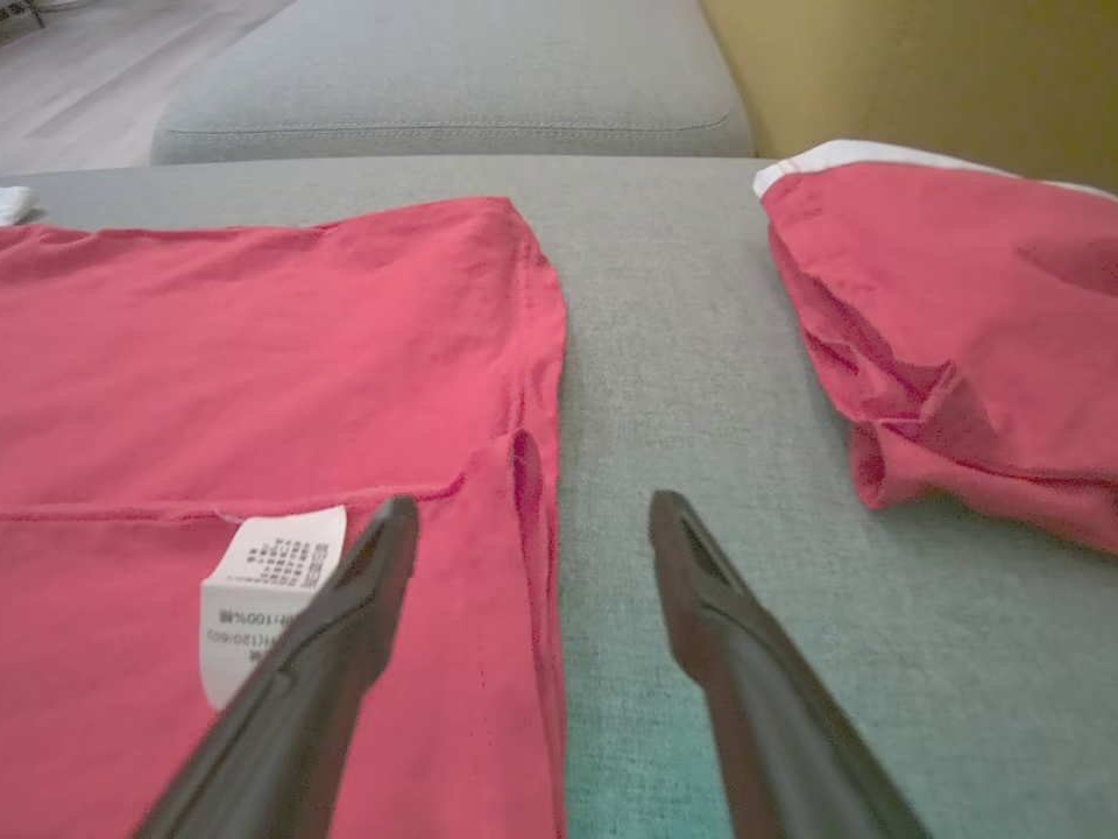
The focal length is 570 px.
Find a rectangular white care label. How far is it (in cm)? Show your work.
Location: (277, 563)
Opposite edges: (200, 668), (312, 512)
Apparent span = sqrt((312 - 200)**2 + (668 - 512)**2) = 192 px
True span ~ 4.3 cm
Depth = focal length * true span / apparent span = 570 * 4.3 / 192 = 12.8 cm
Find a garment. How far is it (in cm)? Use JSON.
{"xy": [1039, 376], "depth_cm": 15.0}
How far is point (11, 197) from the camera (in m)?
0.297
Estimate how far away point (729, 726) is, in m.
0.071
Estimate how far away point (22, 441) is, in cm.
17.7
